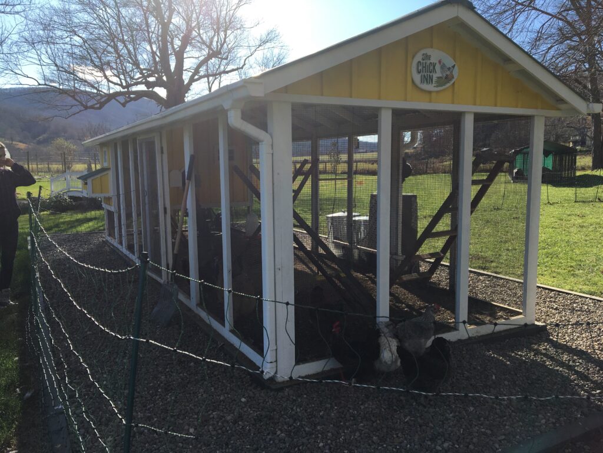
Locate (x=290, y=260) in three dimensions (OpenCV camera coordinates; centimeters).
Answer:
(-9, 29, 394)

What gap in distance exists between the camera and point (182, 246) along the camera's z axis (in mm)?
7703

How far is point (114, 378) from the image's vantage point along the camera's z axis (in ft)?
13.6

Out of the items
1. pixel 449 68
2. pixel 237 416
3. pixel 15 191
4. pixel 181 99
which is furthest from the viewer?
pixel 181 99

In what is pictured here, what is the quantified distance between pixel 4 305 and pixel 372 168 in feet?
16.9

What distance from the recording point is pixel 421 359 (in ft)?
12.9

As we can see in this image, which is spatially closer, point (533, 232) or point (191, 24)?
point (533, 232)

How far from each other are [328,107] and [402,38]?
2.78 feet

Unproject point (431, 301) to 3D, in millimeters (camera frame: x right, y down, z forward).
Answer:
(1523, 881, 5449)

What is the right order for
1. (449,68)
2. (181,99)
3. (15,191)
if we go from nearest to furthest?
(449,68)
(15,191)
(181,99)

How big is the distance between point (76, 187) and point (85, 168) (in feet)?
50.8

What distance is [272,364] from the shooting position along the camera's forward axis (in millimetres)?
3980

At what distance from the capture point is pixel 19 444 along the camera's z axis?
3371mm

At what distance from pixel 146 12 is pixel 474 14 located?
2217 cm

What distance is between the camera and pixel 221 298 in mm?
5543

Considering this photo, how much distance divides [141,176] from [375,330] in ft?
15.5

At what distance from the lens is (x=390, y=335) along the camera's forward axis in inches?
157

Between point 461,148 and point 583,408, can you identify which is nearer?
point 583,408

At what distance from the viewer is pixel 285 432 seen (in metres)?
3.37

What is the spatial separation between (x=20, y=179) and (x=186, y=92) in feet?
65.6

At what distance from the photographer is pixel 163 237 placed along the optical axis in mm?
6625

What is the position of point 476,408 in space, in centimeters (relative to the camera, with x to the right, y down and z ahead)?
(139, 145, 370)

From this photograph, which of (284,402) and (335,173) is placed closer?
(284,402)
